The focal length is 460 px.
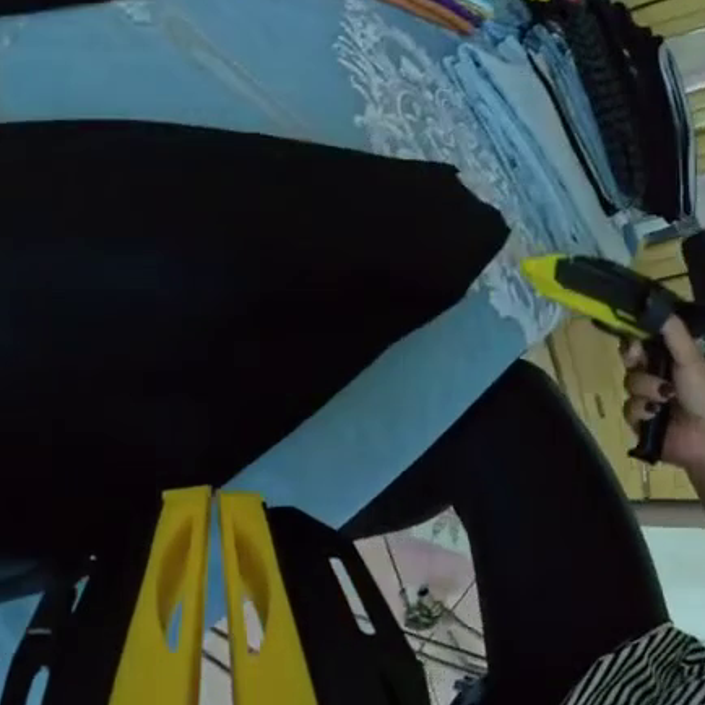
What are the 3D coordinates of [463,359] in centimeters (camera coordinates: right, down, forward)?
(13.9, 0.5, 58.8)

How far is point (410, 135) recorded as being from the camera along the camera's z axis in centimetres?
69.1

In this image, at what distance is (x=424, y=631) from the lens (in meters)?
1.368

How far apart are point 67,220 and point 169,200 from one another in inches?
2.90

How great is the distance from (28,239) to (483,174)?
779mm

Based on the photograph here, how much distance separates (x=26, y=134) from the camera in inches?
11.01

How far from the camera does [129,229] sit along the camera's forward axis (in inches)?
11.59

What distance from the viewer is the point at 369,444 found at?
43.3 cm

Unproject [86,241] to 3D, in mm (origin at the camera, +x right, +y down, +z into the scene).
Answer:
(-168, -85, 275)

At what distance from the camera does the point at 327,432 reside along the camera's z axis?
15.63 inches

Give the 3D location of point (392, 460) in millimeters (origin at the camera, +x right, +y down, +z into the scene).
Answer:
(41, 103, 449)

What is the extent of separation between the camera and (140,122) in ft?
1.136

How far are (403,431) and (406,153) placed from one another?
41.2cm

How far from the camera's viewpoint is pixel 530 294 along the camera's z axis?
0.792 m

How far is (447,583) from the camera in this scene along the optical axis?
1.478 metres
